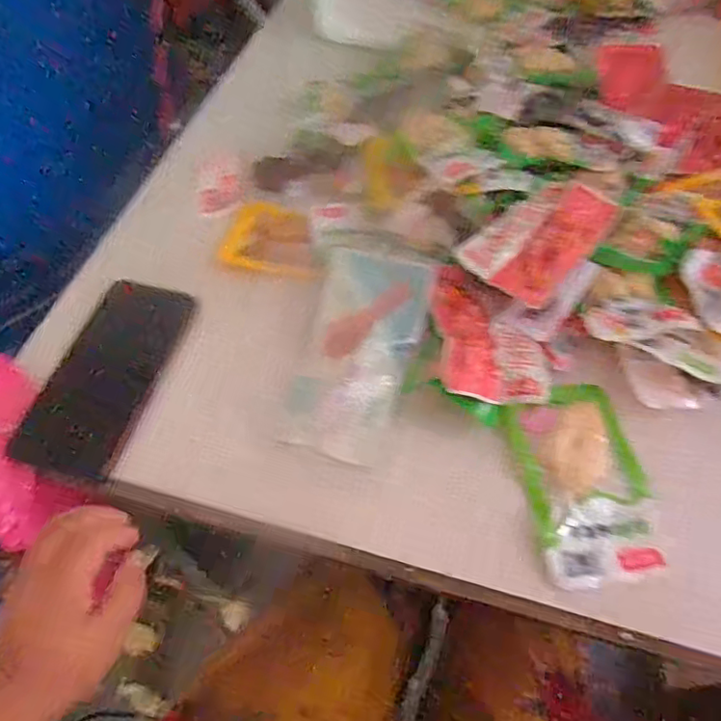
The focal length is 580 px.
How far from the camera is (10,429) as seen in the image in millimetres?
405

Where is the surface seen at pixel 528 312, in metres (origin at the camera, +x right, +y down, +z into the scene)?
(0.127, -0.036, 0.436)

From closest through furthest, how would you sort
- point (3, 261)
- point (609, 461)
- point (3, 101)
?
1. point (609, 461)
2. point (3, 101)
3. point (3, 261)

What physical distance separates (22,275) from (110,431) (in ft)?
1.556

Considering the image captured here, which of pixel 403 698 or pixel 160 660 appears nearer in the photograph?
pixel 160 660

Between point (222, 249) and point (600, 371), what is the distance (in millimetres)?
321

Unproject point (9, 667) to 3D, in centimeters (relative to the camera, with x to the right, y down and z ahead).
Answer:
(-18.9, 16.5, 31.0)

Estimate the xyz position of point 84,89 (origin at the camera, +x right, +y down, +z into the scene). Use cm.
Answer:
(-34.8, -34.2, 72.5)

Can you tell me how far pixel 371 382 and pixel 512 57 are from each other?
39.8cm

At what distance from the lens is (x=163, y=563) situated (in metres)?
0.360

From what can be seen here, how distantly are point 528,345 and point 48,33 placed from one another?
656 millimetres

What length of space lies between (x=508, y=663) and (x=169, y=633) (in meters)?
0.239

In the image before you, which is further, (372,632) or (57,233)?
(57,233)

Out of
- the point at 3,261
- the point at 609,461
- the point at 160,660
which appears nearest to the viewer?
the point at 160,660

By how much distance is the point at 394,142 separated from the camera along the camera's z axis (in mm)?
500

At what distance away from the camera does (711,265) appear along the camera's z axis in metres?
0.441

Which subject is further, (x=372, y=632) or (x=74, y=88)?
(x=74, y=88)

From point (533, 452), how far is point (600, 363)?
93mm

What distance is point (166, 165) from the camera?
554mm

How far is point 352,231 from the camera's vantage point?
0.495m

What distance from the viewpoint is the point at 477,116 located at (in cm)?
54.2

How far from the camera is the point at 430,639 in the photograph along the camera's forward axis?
1.402ft

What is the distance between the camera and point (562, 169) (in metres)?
0.503
